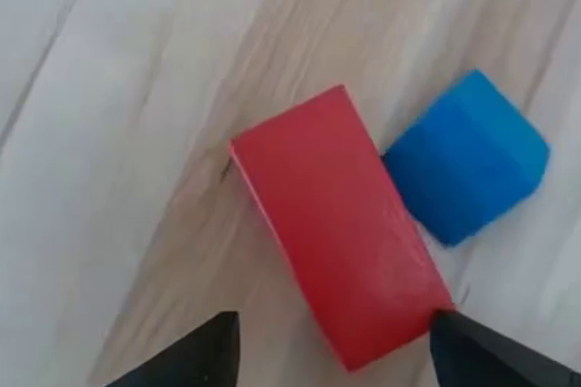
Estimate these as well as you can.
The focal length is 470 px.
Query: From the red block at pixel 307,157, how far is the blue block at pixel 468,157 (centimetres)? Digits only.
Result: 3.7
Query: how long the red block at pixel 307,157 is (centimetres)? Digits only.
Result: 5.8
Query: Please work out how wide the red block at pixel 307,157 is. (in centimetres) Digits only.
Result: 2.8
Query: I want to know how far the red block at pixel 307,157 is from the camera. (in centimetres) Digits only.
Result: 10.5
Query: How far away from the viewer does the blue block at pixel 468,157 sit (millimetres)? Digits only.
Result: 109
